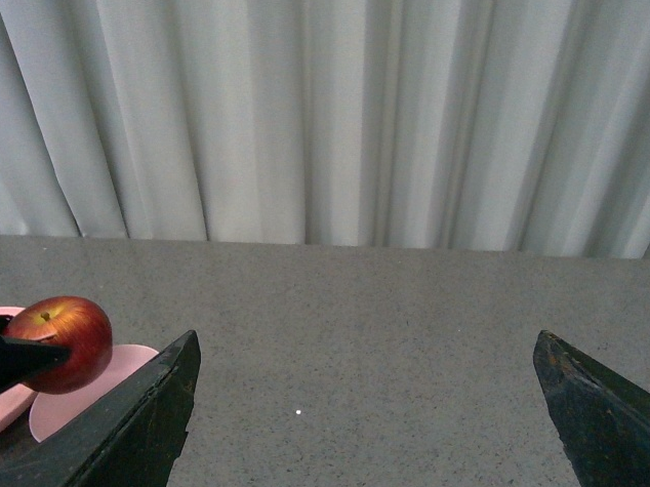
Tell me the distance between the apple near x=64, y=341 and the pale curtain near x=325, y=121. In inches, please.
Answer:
18 inches.
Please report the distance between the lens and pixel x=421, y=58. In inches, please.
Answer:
23 inches.
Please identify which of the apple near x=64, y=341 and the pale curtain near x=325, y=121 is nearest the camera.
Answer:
The apple.
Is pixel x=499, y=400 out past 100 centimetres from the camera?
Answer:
No.
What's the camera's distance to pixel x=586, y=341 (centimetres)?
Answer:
51 centimetres.
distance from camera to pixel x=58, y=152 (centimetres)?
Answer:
62 centimetres.
